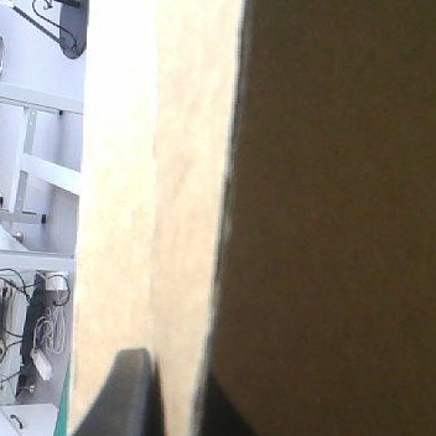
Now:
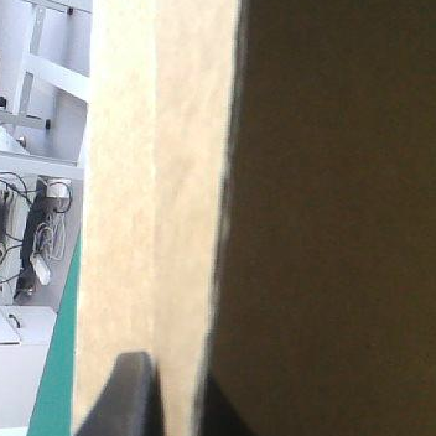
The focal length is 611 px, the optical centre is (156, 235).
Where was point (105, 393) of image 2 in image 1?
on the gripper
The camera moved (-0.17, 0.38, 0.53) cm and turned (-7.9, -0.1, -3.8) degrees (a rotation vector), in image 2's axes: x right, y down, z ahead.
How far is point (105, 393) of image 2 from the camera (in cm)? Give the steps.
In image 1: it moves with the camera, so can't triangulate
Estimated depth ~ 9.8 cm
